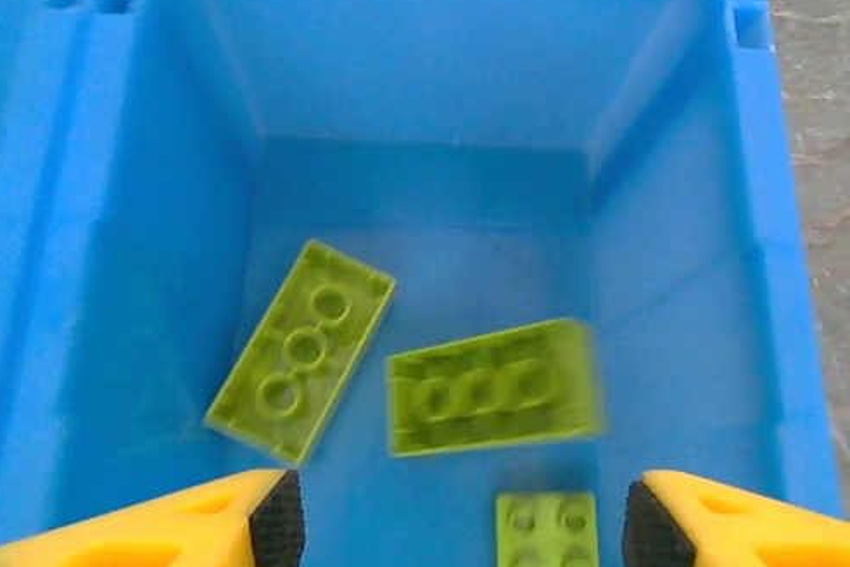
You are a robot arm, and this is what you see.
Hit the green brick at column 277, row 401 sideways toward the farthest side edge of the frame. Which way is that, right or left?
Answer:
Right
If the camera had to face the green brick at column 277, row 401 squarely, which way would it rotate, right or left?
Answer:
Left
